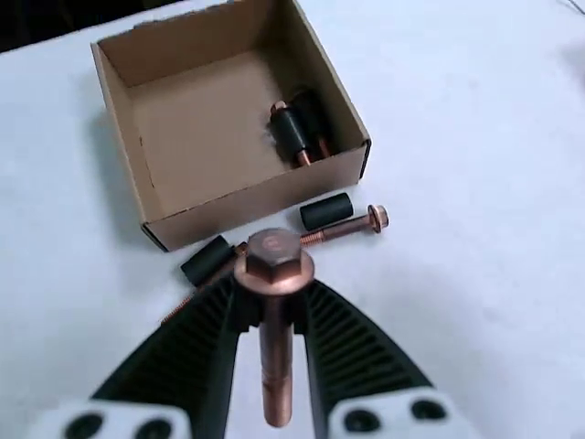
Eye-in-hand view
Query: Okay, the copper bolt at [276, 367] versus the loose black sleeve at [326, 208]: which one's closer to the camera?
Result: copper bolt
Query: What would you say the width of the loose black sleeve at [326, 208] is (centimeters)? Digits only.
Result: 1.8
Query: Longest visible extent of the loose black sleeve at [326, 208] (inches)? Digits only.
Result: 1.4
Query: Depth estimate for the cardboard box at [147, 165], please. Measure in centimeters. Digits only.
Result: 31.6
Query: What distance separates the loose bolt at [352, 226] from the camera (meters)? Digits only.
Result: 0.282
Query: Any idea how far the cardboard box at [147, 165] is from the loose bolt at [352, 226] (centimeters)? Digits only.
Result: 16.2
